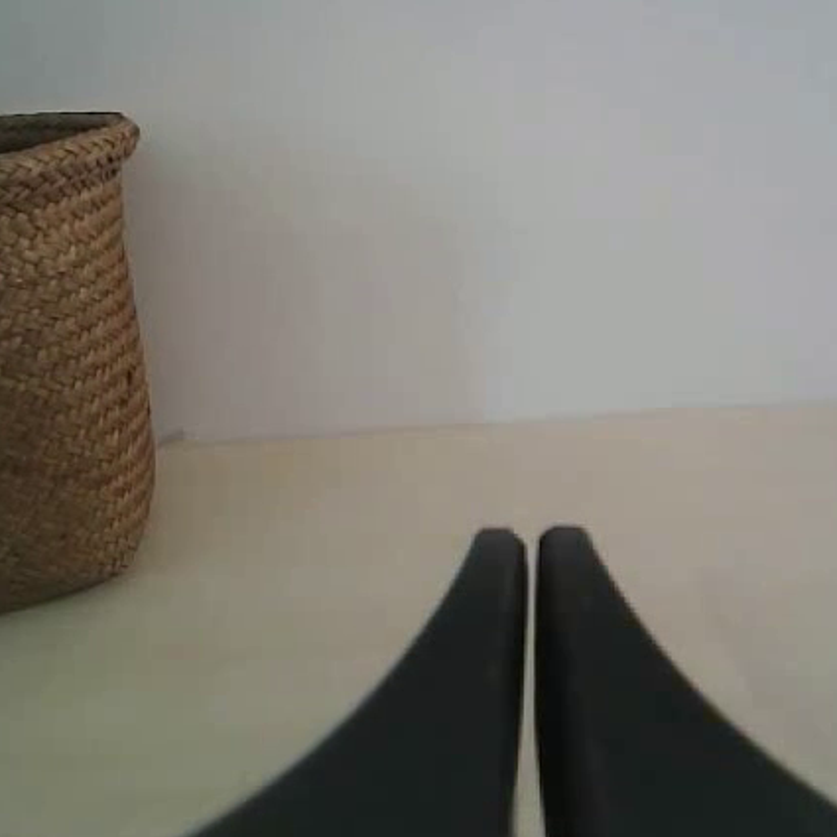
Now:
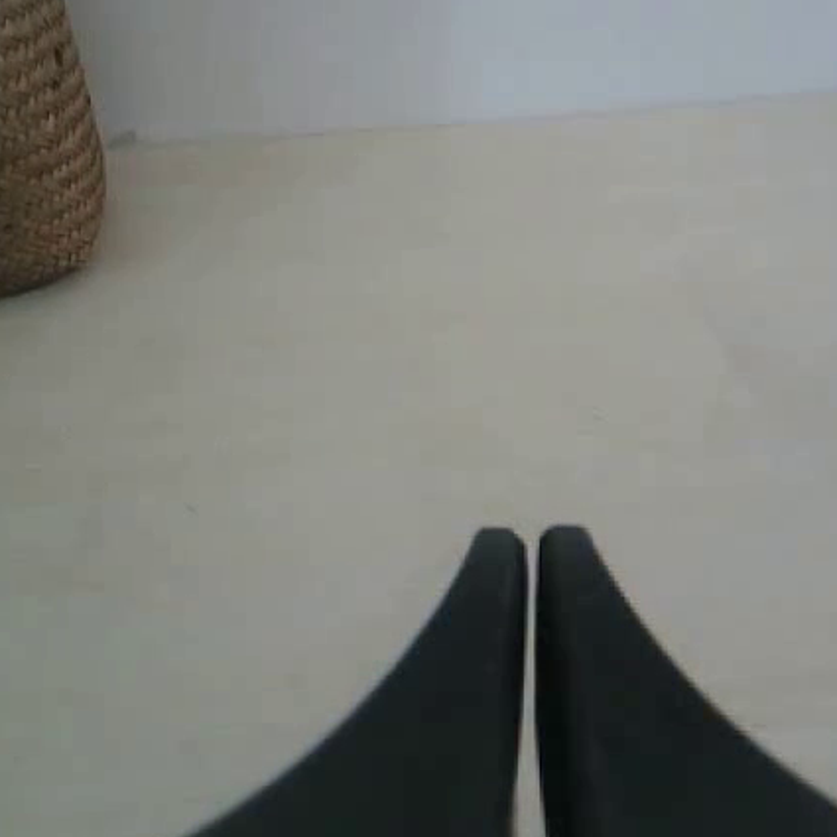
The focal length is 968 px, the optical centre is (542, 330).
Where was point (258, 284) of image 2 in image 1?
[291, 590]
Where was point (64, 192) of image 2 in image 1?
[117, 500]
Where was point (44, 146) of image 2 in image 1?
[105, 460]
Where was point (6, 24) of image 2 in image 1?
[89, 354]
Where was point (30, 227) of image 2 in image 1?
[82, 535]
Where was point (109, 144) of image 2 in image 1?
[159, 444]
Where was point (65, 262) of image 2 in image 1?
[110, 568]
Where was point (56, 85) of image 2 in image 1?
[123, 403]
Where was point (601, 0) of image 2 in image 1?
[619, 318]
